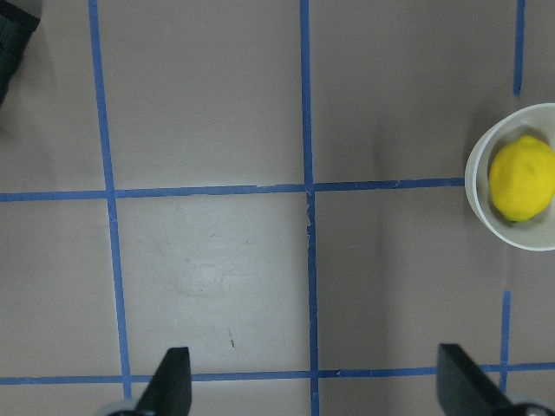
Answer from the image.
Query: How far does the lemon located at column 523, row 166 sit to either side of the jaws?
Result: 242 millimeters to the right
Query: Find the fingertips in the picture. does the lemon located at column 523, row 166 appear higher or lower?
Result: higher
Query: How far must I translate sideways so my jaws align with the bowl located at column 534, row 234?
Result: 270 millimeters to the right
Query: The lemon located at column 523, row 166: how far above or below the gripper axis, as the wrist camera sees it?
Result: 72 millimeters up
